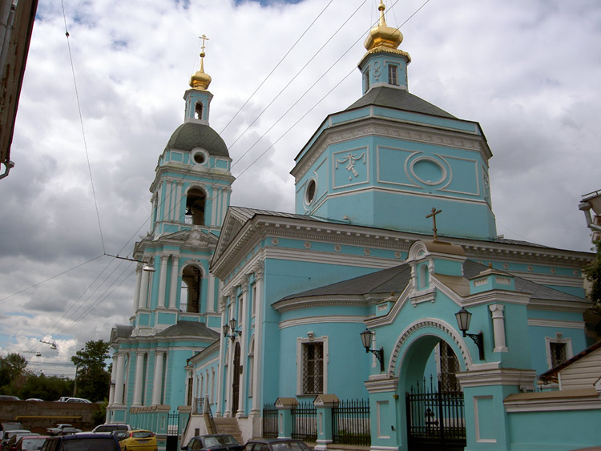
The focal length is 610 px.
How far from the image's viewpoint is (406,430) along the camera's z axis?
44.6 ft

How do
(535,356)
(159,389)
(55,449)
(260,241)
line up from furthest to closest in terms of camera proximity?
(159,389) → (260,241) → (535,356) → (55,449)

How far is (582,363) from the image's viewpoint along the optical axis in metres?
13.7

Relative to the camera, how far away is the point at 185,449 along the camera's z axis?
59.6 feet

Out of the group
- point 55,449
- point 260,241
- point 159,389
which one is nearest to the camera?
point 55,449

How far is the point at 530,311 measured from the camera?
19.8 metres

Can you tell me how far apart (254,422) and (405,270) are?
24.9 feet

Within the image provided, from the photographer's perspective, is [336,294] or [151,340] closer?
[336,294]

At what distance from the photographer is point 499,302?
462 inches

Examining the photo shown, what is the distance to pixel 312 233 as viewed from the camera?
913 inches

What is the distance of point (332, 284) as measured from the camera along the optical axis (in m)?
23.0

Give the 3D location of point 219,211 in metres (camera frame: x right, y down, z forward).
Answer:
(-6.42, -1.14, 47.81)

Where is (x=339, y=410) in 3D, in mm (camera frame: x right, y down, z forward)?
(1041, 4959, 16234)

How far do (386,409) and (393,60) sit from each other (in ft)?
71.2

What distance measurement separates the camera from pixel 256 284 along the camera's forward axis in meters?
23.3

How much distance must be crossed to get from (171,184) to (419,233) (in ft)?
87.8

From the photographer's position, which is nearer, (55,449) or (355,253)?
(55,449)

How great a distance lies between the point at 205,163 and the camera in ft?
159

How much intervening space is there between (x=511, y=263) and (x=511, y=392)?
1536cm

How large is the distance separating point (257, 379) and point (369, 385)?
8039mm

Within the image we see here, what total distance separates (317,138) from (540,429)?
19125 millimetres

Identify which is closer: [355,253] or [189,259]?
[355,253]

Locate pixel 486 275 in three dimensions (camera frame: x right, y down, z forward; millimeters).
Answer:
(3723, 1009, 12109)
